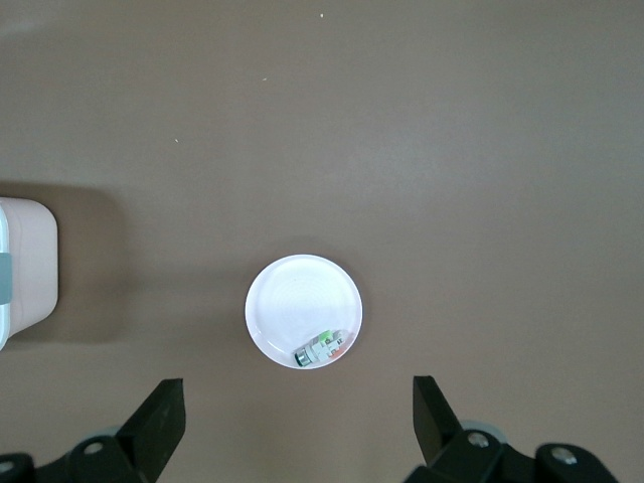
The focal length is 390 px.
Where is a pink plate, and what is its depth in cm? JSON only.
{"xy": [287, 302], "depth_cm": 62.9}
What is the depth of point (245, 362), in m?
0.642
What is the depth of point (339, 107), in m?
0.603
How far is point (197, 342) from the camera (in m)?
0.641
